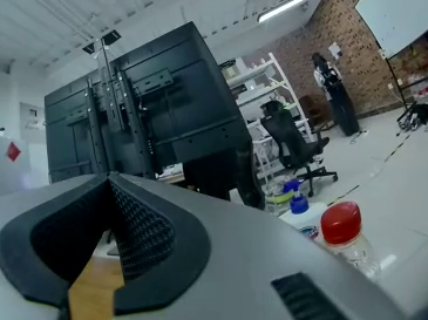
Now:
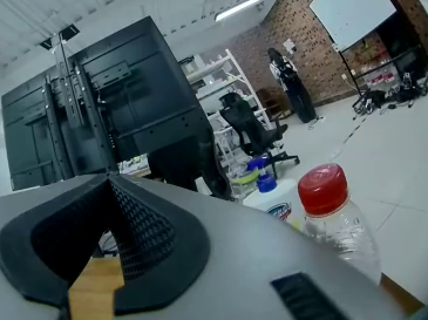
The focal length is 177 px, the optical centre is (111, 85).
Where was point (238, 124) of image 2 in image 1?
[278, 135]
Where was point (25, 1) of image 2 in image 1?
[66, 5]
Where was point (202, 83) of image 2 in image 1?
[243, 88]
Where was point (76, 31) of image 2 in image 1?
[118, 36]
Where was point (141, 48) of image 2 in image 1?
[183, 55]
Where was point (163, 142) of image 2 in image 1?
[202, 152]
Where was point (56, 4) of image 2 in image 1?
[96, 7]
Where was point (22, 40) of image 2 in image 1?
[64, 42]
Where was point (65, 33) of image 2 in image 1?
[107, 38]
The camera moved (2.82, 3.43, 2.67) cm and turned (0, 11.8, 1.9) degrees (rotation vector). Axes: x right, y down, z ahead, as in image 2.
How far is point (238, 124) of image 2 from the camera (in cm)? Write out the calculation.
Match in image 1: (278, 135)
Lens distortion: too large to triangulate
Depth by eye ≈ 220.4 cm
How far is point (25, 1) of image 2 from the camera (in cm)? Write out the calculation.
Match in image 1: (66, 5)
Lens distortion: too large to triangulate
Depth by eye ≈ 218.1 cm
